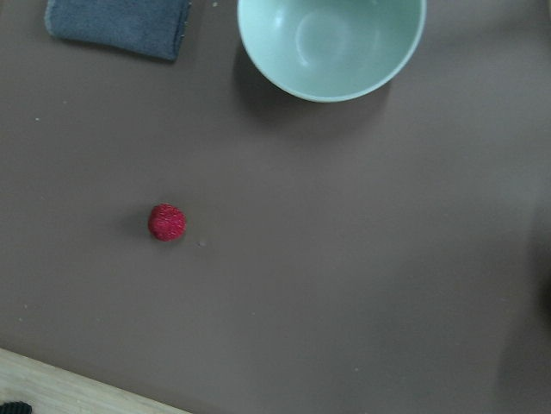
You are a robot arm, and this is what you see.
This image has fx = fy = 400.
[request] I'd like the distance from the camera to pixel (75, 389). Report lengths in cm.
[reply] 36.8 centimetres
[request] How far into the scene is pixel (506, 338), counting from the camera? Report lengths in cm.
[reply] 32.7 centimetres
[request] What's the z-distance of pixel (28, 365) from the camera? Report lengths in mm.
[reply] 372 millimetres
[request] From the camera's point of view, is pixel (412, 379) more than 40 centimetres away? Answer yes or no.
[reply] no
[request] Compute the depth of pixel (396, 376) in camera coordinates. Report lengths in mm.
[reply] 337 millimetres
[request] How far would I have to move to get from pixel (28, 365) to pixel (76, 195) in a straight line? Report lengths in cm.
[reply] 16.7 centimetres
